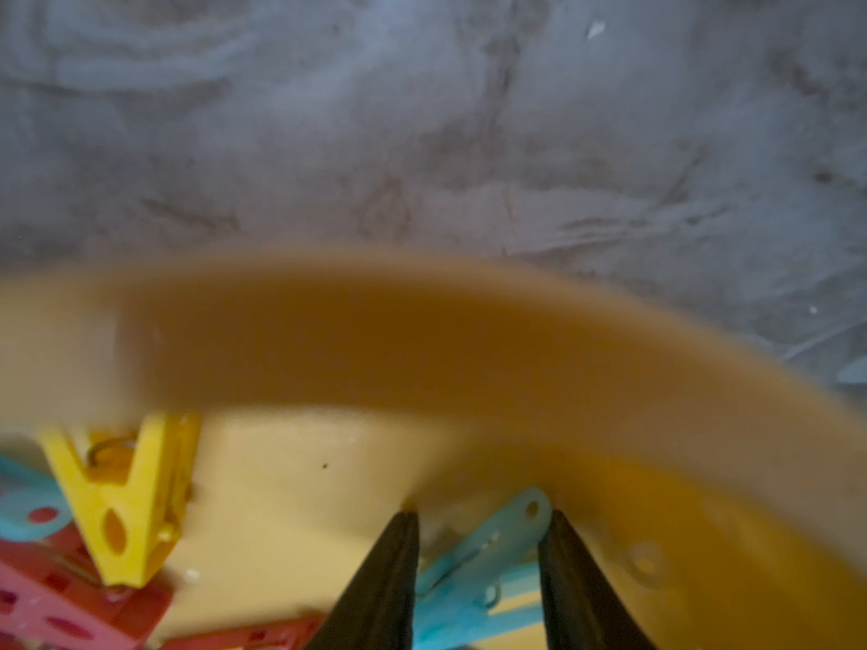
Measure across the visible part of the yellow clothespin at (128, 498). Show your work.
Real size: about 3.3 cm
Edge pixels: (120, 435), (140, 586)
Size in the image = sqrt((140 - 120)^2 + (586 - 435)^2) = 152 px
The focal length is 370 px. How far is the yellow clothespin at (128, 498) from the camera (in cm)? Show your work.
Distance = focal length * real size / size in the image = 370 * 3.3 / 152 = 8.0 cm
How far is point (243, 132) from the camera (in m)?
0.070
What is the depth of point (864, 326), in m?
0.087
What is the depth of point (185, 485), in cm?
8.9
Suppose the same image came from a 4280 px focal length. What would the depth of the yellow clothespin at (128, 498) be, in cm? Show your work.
Distance = focal length * real size / size in the image = 4280 * 3.3 / 152 = 92.9 cm
